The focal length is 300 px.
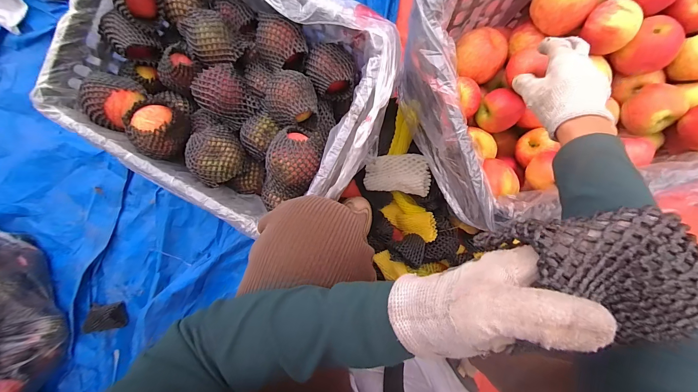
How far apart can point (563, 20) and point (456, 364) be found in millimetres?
627

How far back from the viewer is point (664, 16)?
41.0 centimetres

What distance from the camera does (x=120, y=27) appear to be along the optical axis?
1.604 ft

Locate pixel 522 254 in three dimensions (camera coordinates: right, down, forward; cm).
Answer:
(10.1, 3.4, 17.4)

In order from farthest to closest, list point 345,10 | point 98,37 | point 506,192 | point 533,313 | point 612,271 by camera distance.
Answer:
point 98,37, point 506,192, point 345,10, point 612,271, point 533,313

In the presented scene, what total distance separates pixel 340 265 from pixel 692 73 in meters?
0.569

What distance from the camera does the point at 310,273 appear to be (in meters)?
0.270

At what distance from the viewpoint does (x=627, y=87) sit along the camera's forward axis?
18.46 inches

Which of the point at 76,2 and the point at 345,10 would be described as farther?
the point at 76,2

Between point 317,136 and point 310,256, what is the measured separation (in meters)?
0.271

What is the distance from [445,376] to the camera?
1.934 feet

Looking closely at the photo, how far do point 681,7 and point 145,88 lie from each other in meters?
0.852

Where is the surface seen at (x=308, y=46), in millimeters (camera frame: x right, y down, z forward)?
(-67, -243, 487)

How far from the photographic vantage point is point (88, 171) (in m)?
0.873

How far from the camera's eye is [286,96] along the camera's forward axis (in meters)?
0.448

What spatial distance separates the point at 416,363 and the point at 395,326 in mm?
465

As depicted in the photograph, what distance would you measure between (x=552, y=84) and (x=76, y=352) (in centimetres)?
128.0

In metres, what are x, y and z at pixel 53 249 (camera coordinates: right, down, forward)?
(-0.874, 0.158, 0.884)

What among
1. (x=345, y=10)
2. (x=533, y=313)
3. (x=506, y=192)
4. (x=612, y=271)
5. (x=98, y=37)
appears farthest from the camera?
(x=98, y=37)

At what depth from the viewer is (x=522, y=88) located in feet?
1.283

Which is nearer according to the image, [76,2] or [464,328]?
[464,328]

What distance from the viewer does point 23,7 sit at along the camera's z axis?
2.741 feet
